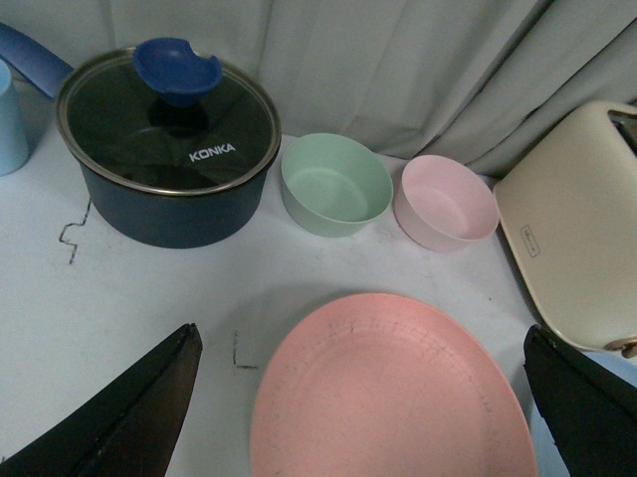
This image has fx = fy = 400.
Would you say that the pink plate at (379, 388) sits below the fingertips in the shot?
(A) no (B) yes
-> B
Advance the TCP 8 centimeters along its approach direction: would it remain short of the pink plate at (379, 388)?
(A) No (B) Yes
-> B
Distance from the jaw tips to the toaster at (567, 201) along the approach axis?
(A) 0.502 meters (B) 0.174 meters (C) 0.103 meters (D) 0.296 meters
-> D
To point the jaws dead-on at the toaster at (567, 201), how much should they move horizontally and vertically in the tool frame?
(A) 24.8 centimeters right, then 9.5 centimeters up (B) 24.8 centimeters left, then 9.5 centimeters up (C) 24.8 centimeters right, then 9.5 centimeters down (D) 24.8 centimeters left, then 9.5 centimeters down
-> C
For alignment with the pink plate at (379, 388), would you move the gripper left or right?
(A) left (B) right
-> B
